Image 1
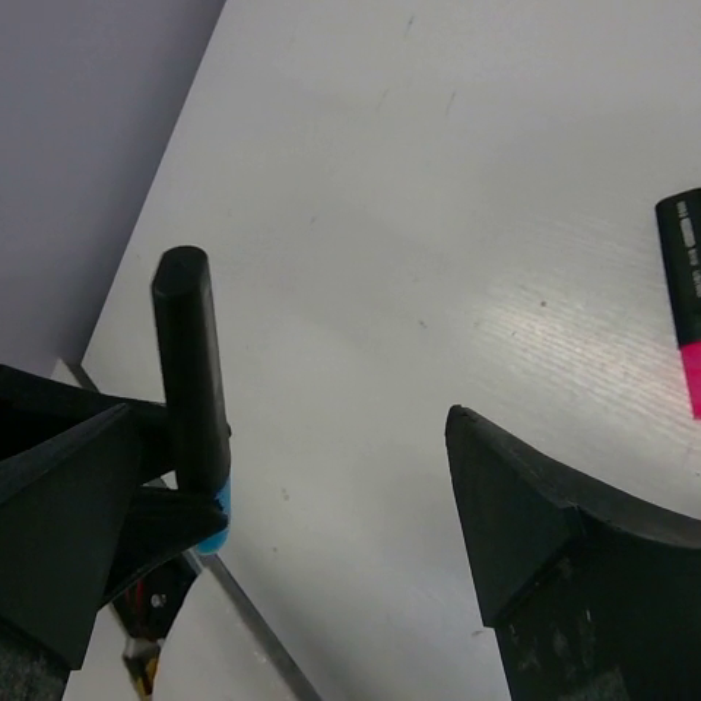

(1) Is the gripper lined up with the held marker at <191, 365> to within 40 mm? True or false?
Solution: true
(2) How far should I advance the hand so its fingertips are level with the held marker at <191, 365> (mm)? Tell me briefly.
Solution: 7 mm along the approach axis.
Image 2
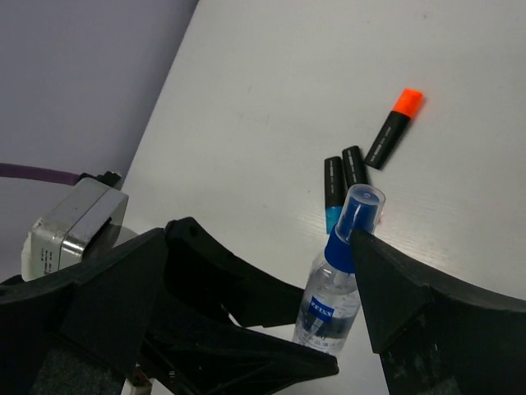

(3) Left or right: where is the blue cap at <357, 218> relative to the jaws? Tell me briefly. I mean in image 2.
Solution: Right!
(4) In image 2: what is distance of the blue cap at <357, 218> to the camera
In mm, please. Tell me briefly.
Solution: It's 155 mm away.
